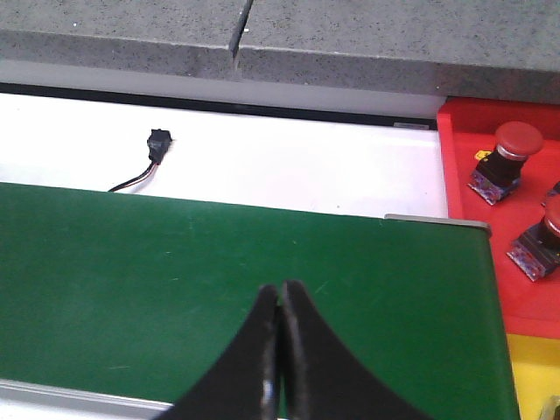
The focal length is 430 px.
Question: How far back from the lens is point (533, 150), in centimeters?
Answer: about 35.8 cm

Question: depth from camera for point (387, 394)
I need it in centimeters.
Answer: about 6.5 cm

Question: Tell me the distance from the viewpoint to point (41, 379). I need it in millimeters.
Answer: about 267 mm

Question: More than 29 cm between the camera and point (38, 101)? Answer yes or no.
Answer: yes

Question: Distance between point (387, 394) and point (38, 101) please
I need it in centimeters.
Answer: about 56.2 cm

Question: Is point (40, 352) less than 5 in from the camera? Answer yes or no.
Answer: no

